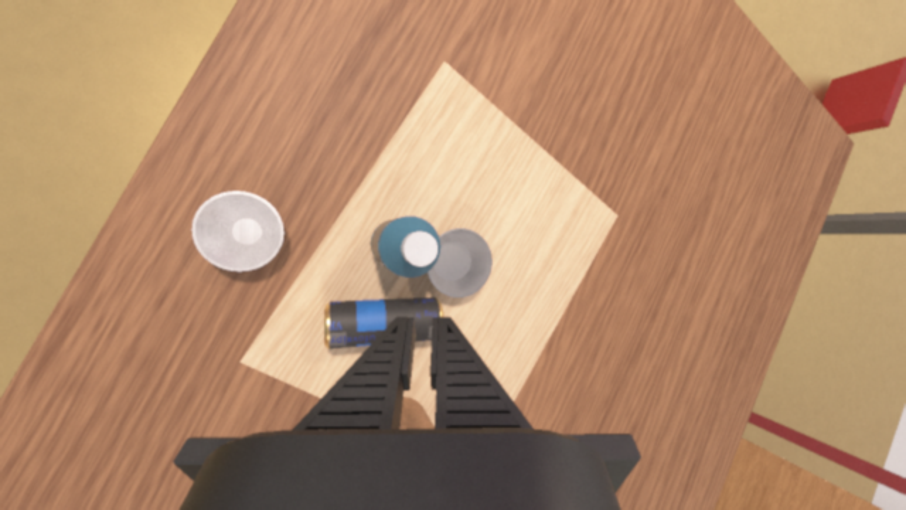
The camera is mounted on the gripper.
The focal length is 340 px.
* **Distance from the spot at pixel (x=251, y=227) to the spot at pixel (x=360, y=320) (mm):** 159
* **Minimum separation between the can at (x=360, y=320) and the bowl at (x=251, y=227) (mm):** 74
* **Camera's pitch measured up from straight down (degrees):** 19
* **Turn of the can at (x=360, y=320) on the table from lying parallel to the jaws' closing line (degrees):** 2
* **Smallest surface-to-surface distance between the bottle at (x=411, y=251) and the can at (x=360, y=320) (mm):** 35
